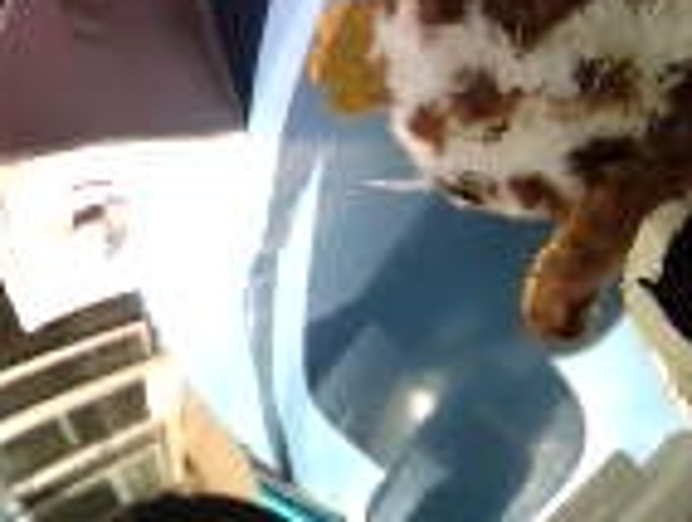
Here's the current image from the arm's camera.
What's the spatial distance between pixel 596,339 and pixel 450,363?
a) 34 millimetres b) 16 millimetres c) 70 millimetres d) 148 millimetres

c)

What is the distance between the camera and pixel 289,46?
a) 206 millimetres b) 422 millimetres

a)

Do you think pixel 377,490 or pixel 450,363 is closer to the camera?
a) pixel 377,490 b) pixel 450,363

b)

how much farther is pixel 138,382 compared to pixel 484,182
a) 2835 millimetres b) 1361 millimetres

a)

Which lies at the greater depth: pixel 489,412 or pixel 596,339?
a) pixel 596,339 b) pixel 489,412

b)

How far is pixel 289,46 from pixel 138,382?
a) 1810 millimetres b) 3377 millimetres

b)

